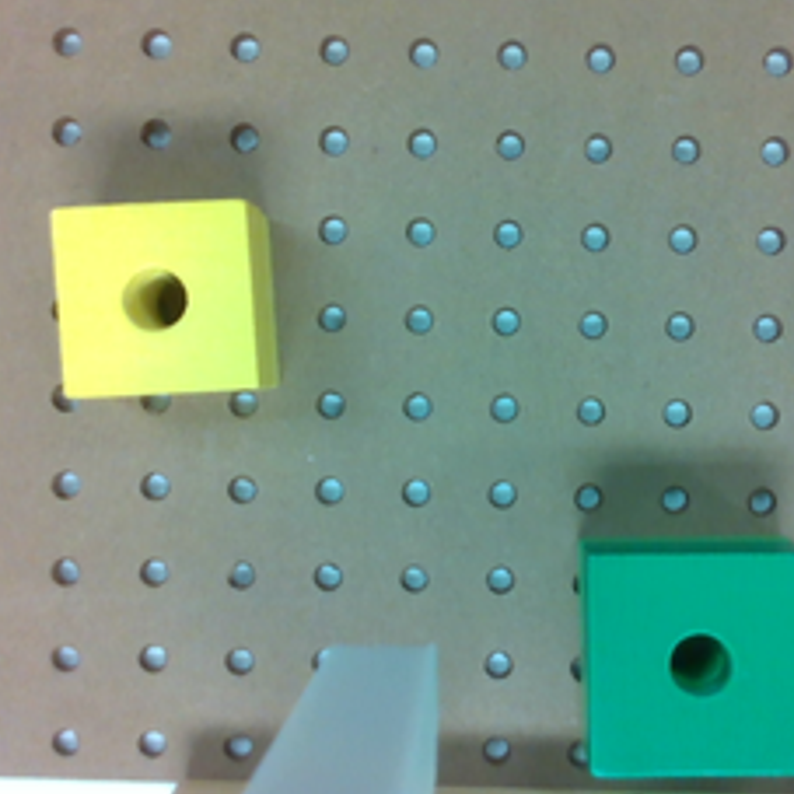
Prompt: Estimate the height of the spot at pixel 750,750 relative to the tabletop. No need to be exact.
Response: about 0.03 m

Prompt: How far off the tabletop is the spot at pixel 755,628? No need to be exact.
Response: about 0.03 m

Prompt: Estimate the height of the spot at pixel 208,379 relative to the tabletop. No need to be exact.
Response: about 0.03 m

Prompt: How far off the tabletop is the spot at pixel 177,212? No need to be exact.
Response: about 0.03 m

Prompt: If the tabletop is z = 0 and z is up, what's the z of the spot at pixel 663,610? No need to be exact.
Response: about 0.03 m

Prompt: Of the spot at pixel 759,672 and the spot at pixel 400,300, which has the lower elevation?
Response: the spot at pixel 400,300

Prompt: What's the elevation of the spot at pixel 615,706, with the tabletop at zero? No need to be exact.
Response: about 0.03 m

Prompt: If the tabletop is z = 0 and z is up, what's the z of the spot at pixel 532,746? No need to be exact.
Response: about 0.00 m

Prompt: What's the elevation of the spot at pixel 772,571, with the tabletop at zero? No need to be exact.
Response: about 0.03 m

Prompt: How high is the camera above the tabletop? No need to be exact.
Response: about 0.30 m

